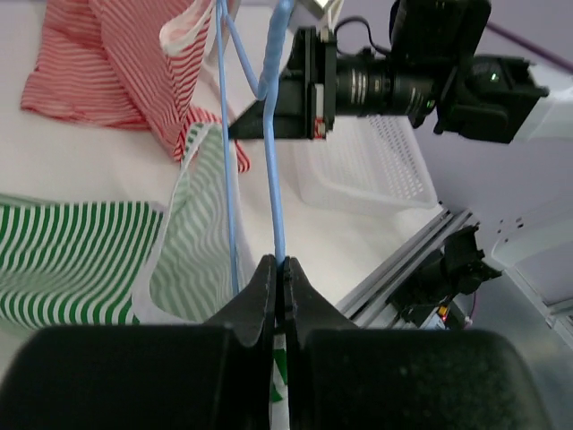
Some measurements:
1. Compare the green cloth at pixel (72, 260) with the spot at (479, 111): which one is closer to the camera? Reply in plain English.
Between the green cloth at pixel (72, 260) and the spot at (479, 111), the one more in the foreground is the spot at (479, 111).
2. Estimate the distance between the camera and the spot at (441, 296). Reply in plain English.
The estimated depth of the spot at (441, 296) from the camera is 0.607 metres.
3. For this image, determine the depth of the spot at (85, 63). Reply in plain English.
The spot at (85, 63) is at a depth of 0.532 metres.
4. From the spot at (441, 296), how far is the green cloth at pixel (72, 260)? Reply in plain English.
A string stretched from the spot at (441, 296) to the green cloth at pixel (72, 260) would measure 0.566 metres.
